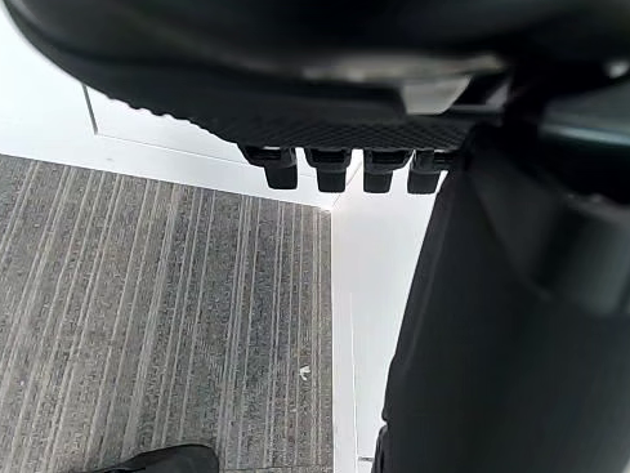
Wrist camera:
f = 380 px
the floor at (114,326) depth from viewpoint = 0.587m.
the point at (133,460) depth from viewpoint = 0.521m.
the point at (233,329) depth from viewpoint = 0.630m.
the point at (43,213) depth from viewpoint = 0.619m.
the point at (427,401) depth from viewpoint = 0.060m.
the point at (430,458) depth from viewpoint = 0.060m.
